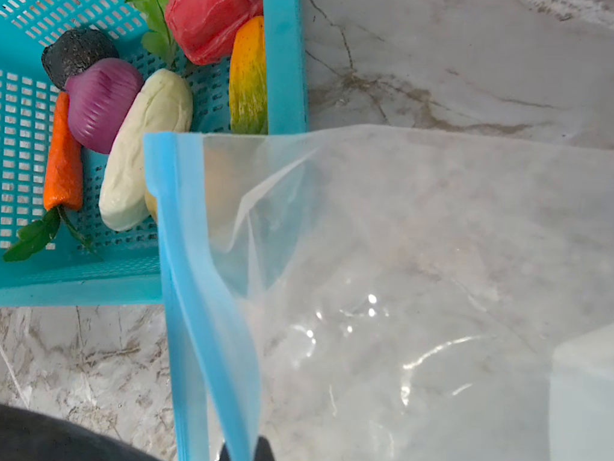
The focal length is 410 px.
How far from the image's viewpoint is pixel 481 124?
24.0 centimetres

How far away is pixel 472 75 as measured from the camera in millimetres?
245

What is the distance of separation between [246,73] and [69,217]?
0.803ft

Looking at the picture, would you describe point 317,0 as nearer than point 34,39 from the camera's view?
Yes

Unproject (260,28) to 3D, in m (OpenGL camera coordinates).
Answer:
(-0.031, 0.119, -0.252)

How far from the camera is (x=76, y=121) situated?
0.306 meters

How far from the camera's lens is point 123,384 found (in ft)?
1.129

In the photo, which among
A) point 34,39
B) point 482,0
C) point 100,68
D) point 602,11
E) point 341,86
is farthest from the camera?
point 34,39

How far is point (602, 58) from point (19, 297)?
1.215 feet

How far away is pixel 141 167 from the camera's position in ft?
0.950

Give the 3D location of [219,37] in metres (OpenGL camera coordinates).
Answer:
(-0.063, 0.127, -0.277)

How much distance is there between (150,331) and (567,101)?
1.046 feet

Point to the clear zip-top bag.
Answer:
[490,309]

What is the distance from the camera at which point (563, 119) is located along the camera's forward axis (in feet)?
0.739

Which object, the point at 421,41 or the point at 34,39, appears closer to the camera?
the point at 421,41

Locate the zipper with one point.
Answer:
(208, 321)

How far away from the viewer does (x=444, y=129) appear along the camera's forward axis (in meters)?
0.248

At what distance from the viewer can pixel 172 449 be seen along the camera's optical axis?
1.029 ft

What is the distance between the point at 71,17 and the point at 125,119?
0.460ft
